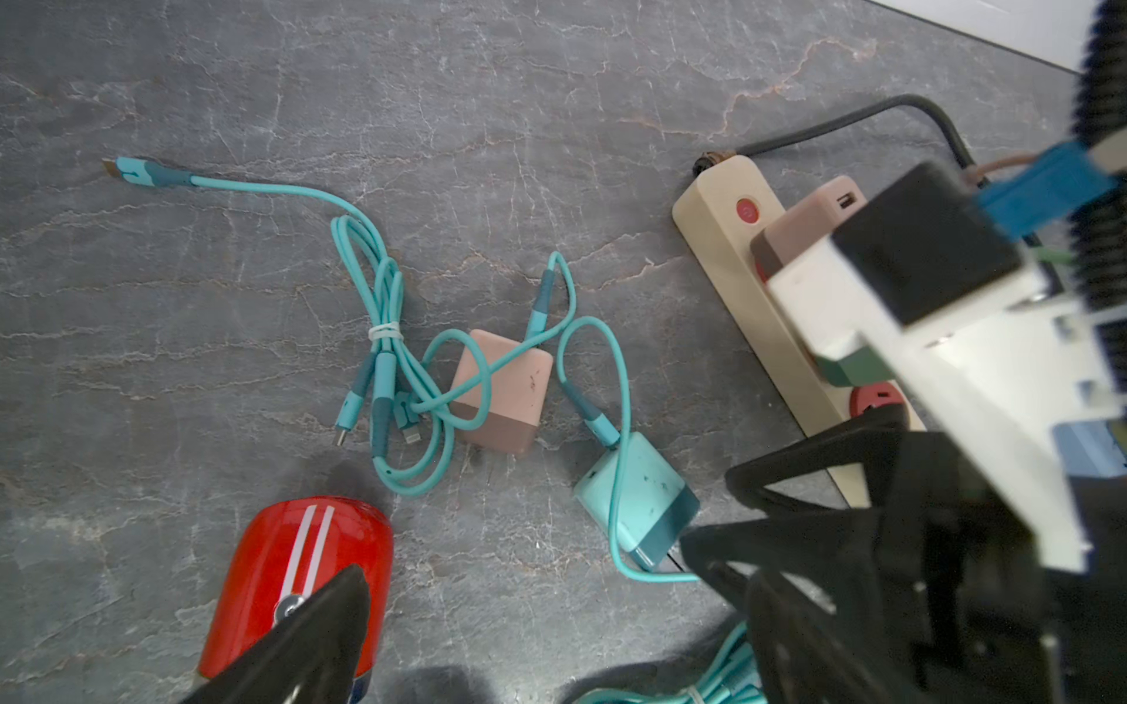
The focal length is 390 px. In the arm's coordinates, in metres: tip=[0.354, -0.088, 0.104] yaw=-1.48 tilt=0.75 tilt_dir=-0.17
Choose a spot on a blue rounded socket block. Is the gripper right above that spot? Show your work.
Blue rounded socket block: pixel (659, 504)
Going straight down, the gripper lands at: (510, 521)
Gap right in the image ≈ 0.064 m
Gap up in the image ≈ 0.008 m
Image right, in the arm's axes = (cos(yaw), sin(yaw)) = (cos(-1.48), sin(-1.48)) = (0.091, -0.996)
Image up, in the arm's axes = (-sin(yaw), cos(yaw)) = (0.996, 0.091)
Move = gap right · image right + gap up · image up = 0.064 · (0.091, -0.996) + 0.008 · (0.996, 0.091) = (0.014, -0.063) m
Goal = tip + move = (0.354, -0.088) + (0.014, -0.063) = (0.368, -0.151) m
Distance to move = √(0.014² + (-0.063)²) = 0.065 m
Lined up (within 0.02 m)? 0.065 ≥ 0.02, so no
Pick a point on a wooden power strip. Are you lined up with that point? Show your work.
Wooden power strip: pixel (725, 209)
Going straight down, the gripper lands at: (510, 521)
Gap right in the image ≈ 0.113 m
Gap up in the image ≈ 0.155 m
Image right, in the arm's axes = (cos(yaw), sin(yaw)) = (cos(-1.48), sin(-1.48)) = (0.091, -0.996)
Image up, in the arm's axes = (-sin(yaw), cos(yaw)) = (0.996, 0.091)
Move = gap right · image right + gap up · image up = 0.113 · (0.091, -0.996) + 0.155 · (0.996, 0.091) = (0.165, -0.098) m
Goal = tip + move = (0.354, -0.088) + (0.165, -0.098) = (0.519, -0.186) m
Distance to move = √(0.165² + (-0.098)²) = 0.192 m
Lined up (within 0.02 m)? 0.192 ≥ 0.02, so no
